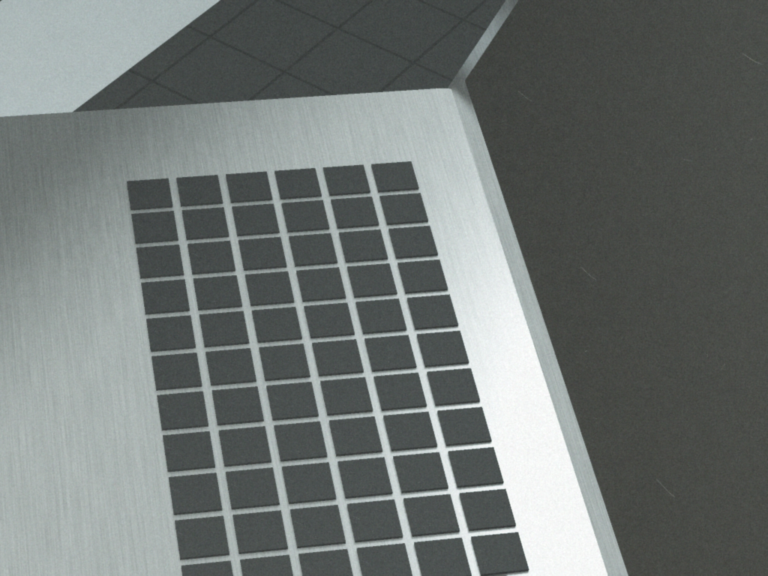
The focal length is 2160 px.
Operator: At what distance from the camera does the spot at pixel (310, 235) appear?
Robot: 32 in
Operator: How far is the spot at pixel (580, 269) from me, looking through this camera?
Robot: 30 in
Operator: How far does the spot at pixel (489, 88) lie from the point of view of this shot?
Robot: 34 in
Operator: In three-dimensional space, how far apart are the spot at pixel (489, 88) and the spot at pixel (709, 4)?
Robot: 6 in
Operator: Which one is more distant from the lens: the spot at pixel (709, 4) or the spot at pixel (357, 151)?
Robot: the spot at pixel (357, 151)
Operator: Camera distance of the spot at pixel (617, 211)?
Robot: 29 in
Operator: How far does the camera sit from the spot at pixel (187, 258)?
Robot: 31 in
